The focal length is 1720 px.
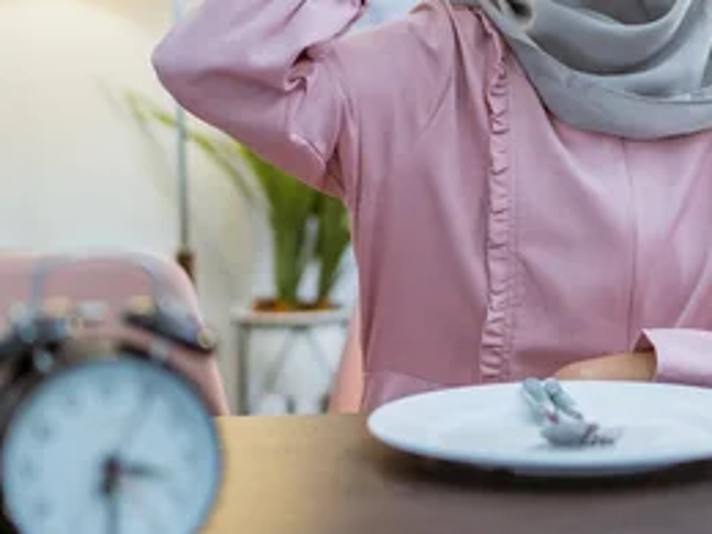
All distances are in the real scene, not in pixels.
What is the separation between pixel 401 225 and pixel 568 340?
0.66 ft

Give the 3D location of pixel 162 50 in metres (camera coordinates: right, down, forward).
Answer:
(-0.17, -0.19, 1.55)

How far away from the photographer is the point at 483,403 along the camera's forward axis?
3.57 feet

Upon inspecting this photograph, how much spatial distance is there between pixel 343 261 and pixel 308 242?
19 cm

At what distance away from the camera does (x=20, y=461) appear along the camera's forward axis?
2.41ft

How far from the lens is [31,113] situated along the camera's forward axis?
3.22 m

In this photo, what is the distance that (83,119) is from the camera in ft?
10.9

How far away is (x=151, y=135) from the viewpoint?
136 inches

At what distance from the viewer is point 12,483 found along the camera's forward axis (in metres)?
0.74

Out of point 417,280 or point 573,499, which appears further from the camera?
point 417,280

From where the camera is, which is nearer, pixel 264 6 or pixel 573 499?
pixel 573 499

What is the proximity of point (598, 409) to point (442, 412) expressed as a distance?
10cm

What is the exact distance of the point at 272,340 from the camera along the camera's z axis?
3333 millimetres

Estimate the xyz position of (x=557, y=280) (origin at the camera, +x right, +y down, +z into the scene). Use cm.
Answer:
(19, 1, 165)

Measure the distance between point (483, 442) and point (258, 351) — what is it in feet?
7.80

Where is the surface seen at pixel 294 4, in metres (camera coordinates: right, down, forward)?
(-0.06, -0.24, 1.54)

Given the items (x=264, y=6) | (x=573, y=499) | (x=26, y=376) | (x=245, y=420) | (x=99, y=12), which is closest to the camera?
(x=26, y=376)

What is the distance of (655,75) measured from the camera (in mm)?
1651

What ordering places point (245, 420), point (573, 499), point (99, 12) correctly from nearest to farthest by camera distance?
point (573, 499), point (245, 420), point (99, 12)

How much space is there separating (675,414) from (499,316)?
60 centimetres

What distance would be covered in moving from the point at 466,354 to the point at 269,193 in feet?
5.93

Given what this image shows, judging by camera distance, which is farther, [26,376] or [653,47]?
[653,47]

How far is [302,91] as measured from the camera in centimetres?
162
